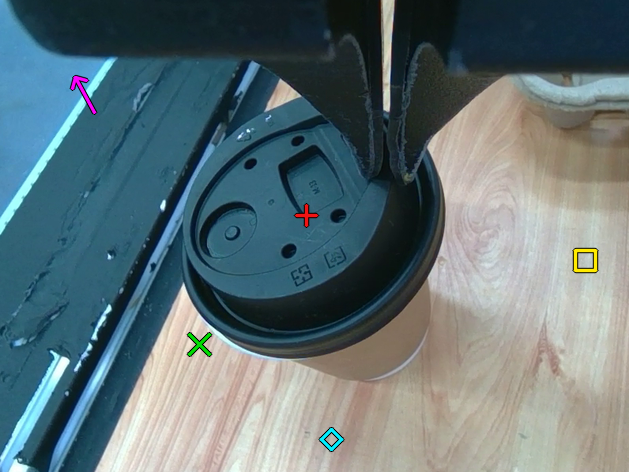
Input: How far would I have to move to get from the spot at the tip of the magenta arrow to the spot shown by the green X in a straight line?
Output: 28.1 centimetres
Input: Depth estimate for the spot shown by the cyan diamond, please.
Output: 23.6 centimetres
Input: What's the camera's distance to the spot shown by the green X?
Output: 28.7 centimetres
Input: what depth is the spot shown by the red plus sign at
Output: 15.2 centimetres
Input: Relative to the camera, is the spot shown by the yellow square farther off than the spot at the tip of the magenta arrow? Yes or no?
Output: No
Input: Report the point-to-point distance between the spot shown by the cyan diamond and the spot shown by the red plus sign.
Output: 13.1 centimetres
